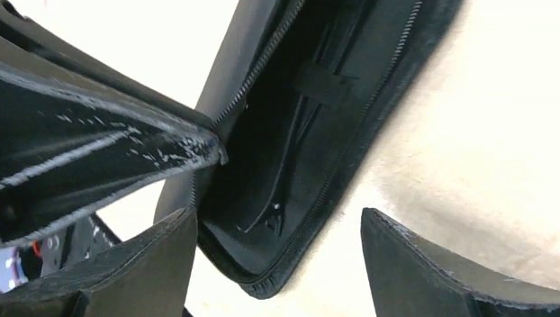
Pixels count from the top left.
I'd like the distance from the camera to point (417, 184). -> 174 millimeters
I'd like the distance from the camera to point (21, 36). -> 119 millimeters
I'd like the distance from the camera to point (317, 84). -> 204 millimeters
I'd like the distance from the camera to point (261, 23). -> 146 millimeters
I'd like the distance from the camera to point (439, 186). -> 167 millimeters
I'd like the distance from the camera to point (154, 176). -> 148 millimeters
